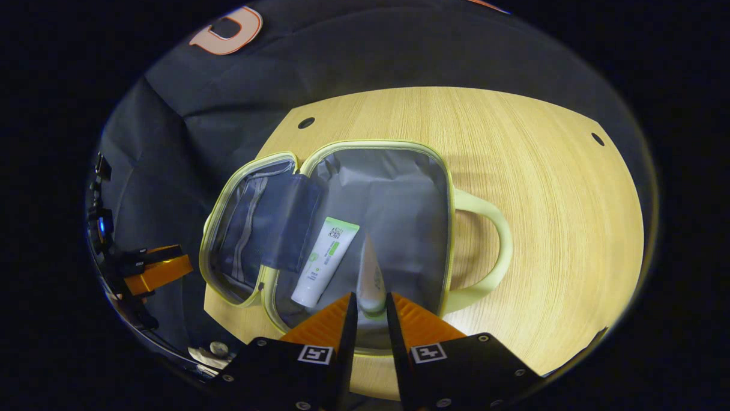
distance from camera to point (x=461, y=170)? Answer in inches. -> 11.8 inches
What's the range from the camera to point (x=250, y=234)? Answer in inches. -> 13.5 inches
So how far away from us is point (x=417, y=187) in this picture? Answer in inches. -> 11.6 inches
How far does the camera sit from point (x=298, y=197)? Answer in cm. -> 27.9 centimetres
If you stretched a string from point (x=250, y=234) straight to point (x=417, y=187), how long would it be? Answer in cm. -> 32.3 centimetres
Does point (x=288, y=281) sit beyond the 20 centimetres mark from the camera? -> yes
